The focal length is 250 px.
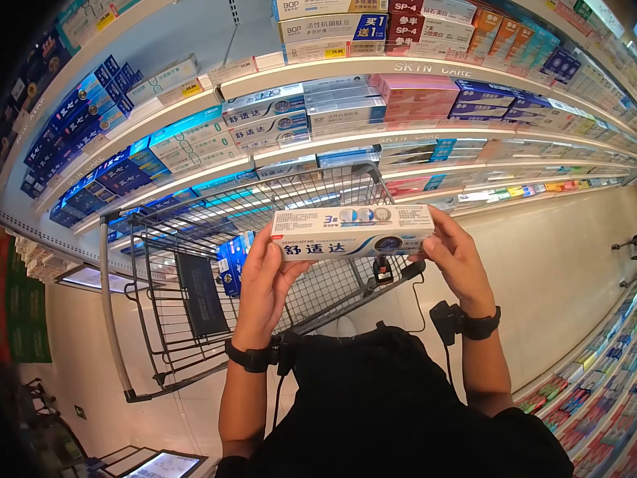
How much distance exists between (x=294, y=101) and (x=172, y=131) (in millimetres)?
298

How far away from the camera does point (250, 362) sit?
0.927 feet

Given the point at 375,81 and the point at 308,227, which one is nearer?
the point at 308,227

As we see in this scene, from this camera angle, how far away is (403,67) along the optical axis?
0.38 m

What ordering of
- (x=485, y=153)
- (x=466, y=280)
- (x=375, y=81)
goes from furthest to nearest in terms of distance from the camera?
(x=485, y=153) > (x=375, y=81) > (x=466, y=280)

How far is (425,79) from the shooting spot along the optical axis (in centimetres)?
46.9

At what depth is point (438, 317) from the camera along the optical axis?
29.2cm

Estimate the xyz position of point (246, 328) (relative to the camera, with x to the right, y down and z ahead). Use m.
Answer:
(-0.089, 0.107, 0.276)

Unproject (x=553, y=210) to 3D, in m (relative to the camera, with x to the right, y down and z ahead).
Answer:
(1.730, -0.240, 1.181)

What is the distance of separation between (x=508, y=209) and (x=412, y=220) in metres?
1.44

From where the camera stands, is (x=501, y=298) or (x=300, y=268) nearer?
(x=300, y=268)

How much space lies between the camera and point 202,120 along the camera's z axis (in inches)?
18.33

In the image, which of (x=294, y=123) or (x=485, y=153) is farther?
(x=485, y=153)

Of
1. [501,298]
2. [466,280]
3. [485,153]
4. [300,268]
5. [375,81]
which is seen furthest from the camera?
[501,298]

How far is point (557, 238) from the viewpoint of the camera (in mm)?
1151

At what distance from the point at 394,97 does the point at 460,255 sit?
16.80 inches

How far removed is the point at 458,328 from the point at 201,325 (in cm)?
65.0

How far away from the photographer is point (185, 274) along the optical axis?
26.41 inches

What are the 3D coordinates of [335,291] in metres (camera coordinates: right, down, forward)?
(0.059, 0.188, 0.867)

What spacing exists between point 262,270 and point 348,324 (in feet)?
3.36

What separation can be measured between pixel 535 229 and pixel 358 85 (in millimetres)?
1523

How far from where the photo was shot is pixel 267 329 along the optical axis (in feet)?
0.96

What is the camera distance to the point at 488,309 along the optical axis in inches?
9.89
